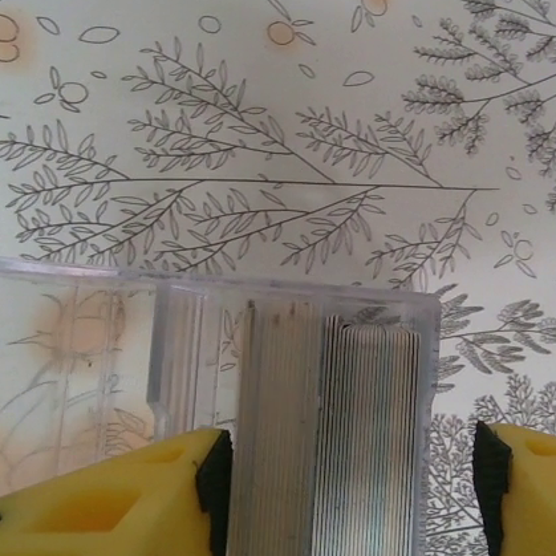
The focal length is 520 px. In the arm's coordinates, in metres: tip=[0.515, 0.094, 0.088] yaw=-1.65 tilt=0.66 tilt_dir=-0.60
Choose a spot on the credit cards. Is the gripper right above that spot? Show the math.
Credit cards: pixel (332, 426)
Going straight down, the gripper lands at: (336, 438)
Offset right in the image ≈ -0.001 m
Offset up in the image ≈ 0.002 m
Image right, in the arm's axes = (cos(yaw), sin(yaw)) = (cos(-1.65), sin(-1.65)) = (-0.079, -0.997)
Image up, in the arm's axes = (-sin(yaw), cos(yaw)) = (0.997, -0.079)
Move = offset right × image right + offset up × image up = -0.001 × (-0.079, -0.997) + 0.002 × (0.997, -0.079) = (0.002, 0.001) m
Target = tip + move = (0.515, 0.094) + (0.002, 0.001) = (0.517, 0.095) m
Distance to move = √(0.002² + 0.001²) = 0.002 m
Lined up (within 0.02 m)? 0.002 < 0.02, so yes
